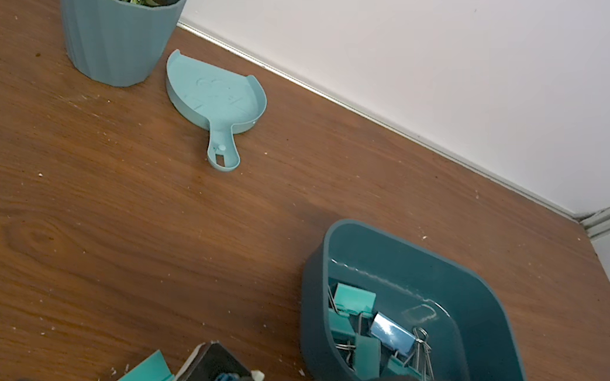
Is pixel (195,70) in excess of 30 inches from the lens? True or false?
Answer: false
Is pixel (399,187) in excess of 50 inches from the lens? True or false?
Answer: false
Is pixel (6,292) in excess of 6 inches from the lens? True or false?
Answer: true
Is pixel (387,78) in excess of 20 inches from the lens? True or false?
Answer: true
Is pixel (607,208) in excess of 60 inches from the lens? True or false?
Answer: false
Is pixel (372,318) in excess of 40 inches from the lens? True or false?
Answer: false
